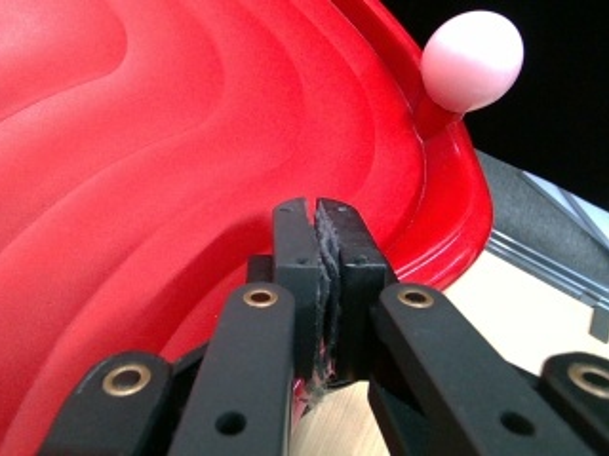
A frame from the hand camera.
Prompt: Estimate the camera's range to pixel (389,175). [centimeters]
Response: It's 15.5 centimeters away.

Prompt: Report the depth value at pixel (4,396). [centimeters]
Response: Looks like 8.5 centimeters.

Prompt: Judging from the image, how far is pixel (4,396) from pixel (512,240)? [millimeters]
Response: 1509 millimeters or so.

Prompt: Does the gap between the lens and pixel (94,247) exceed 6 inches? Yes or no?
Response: No.

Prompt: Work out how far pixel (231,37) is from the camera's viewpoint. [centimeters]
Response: 14.2 centimeters, roughly.

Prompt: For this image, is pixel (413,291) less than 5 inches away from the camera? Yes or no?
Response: Yes.

